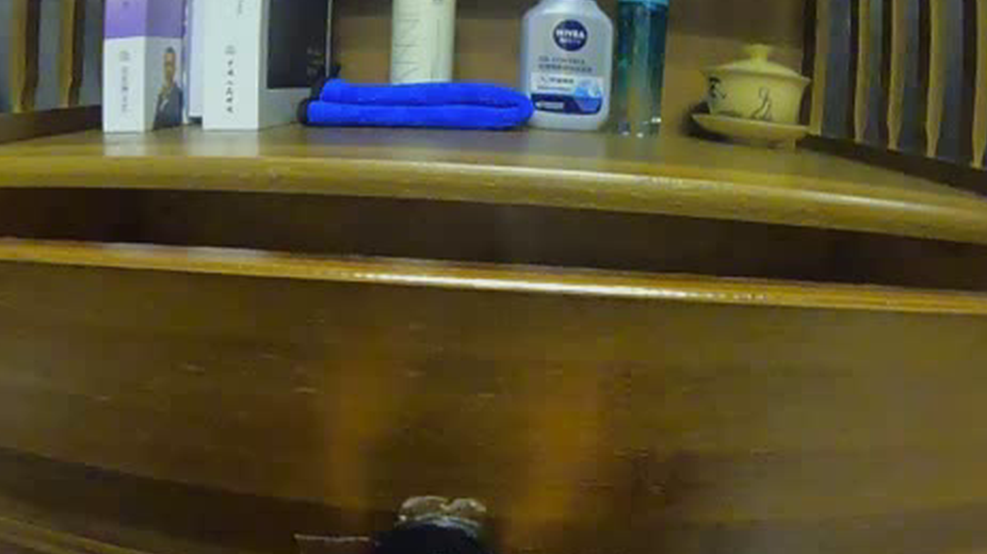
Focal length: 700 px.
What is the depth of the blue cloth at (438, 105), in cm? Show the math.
Real size ≈ 13.3 cm
Opposite edges: (305, 103), (534, 107)
Size in pixels = √((534 - 305)² + (107 - 103)²) = 229 px
Distance from the camera = focal length × real size / size in pixels = 700 × 13.3 / 229 = 40.7 cm
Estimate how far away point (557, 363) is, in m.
0.131
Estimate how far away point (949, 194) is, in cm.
26.5
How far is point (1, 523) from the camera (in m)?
0.160
